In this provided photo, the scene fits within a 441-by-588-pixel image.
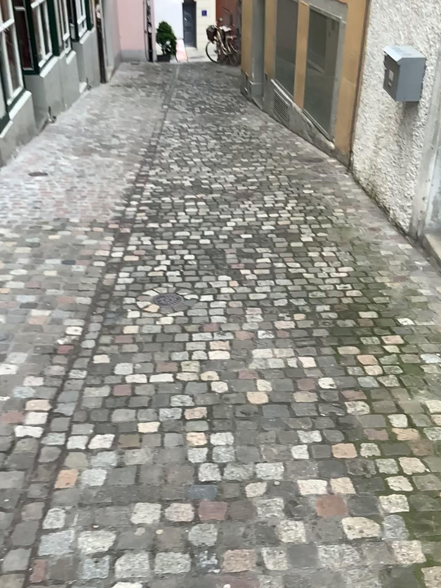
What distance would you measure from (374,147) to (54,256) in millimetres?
2480

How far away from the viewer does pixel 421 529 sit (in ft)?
6.95

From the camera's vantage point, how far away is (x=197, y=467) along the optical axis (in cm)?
242

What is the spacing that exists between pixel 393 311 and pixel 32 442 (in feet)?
6.72

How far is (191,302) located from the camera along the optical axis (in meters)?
3.76

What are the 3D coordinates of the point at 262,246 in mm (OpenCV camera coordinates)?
(289, -324, 4560)

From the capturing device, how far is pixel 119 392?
2889mm

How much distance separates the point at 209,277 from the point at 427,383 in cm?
158

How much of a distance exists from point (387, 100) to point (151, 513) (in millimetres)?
3576

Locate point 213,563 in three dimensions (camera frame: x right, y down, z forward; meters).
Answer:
(-0.02, 0.82, 2.01)

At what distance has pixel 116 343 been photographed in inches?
130

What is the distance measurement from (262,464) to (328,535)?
410mm

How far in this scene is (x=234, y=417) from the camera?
2716 millimetres

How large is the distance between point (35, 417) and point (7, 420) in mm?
109

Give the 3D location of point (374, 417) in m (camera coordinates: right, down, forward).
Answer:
(0.63, 0.50, 2.70)

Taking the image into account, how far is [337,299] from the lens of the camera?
379 centimetres

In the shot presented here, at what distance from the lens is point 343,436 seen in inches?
102

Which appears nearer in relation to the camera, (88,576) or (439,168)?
(88,576)

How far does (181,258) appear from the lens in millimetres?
4356
